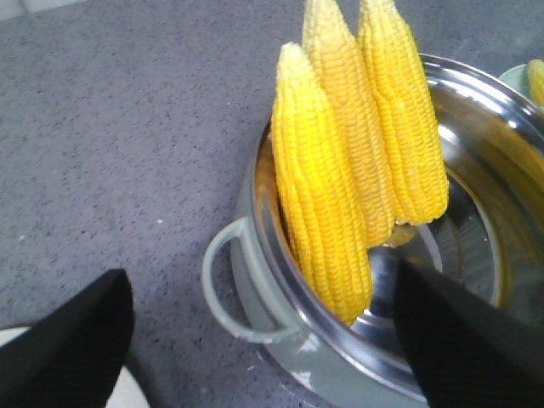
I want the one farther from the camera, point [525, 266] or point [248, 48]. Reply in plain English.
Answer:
I think point [248, 48].
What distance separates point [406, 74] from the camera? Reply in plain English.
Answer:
Point [406, 74] sits about 27.6 cm away.
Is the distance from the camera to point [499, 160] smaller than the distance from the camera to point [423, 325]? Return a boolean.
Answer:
false
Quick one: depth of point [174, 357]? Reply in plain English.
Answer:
About 32.6 cm.
